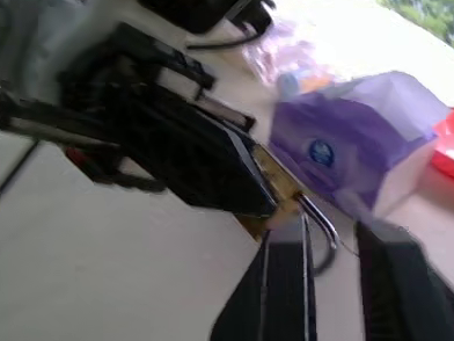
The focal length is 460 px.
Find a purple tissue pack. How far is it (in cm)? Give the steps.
Location: (356, 139)
Edge pixels: (316, 193), (394, 72)
Size in pixels = √((394 - 316)² + (193 - 72)²) = 144 px
Physical size ≈ 12.2 cm
Distance from the camera = focal length · physical size / size in pixels = 460 · 12.2 / 144 = 39.0 cm
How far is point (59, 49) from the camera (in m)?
0.17
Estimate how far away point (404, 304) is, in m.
0.07
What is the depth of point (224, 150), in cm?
16.3
